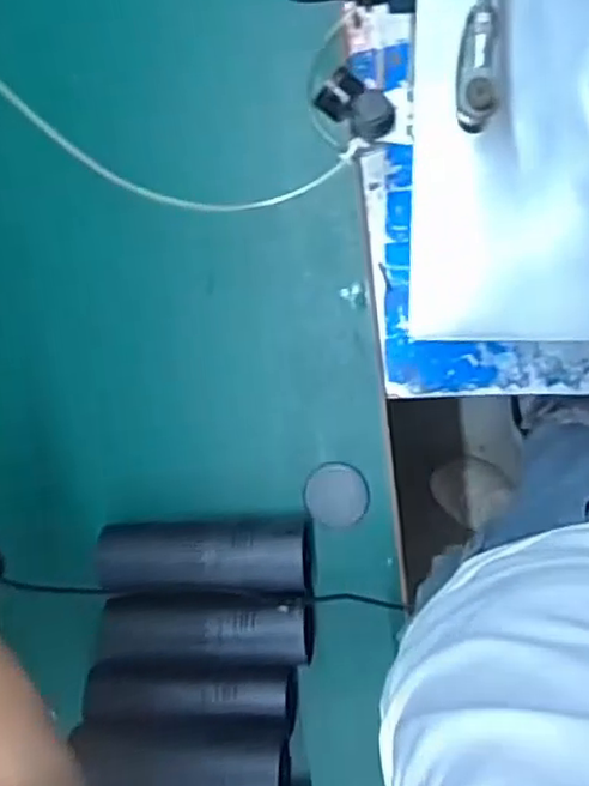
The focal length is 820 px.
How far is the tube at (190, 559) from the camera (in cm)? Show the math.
Edges: (95, 554), (310, 554)
Actual span ≈ 17.2 cm
Apparent span = 310 - 95 = 215 px
Depth = focal length · actual span / apparent span = 820 · 17.2 / 215 = 65.6 cm
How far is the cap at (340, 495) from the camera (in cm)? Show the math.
Edges: (303, 495), (370, 495)
Actual span ≈ 5.4 cm
Apparent span = 370 - 303 = 67 px
Depth = focal length · actual span / apparent span = 820 · 5.4 / 67 = 66.1 cm
